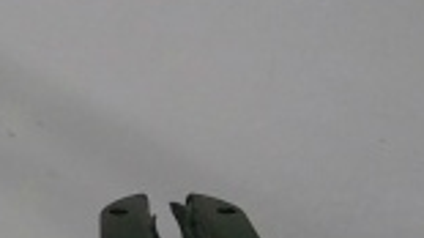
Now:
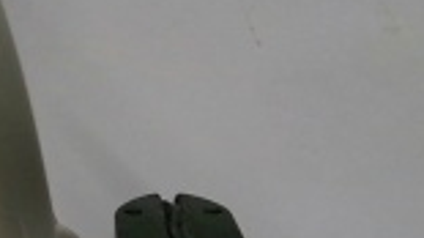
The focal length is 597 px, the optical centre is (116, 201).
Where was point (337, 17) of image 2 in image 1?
out of view
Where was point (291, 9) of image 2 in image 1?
out of view
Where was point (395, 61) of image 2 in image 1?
out of view
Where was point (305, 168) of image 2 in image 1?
out of view
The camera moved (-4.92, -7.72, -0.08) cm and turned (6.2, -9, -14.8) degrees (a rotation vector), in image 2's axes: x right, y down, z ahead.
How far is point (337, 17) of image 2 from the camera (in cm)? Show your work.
Match in image 1: out of view, so can't triangulate
Depth ≈ 32.9 cm
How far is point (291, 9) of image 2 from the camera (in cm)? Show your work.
Match in image 1: out of view, so can't triangulate
Depth ≈ 33.7 cm
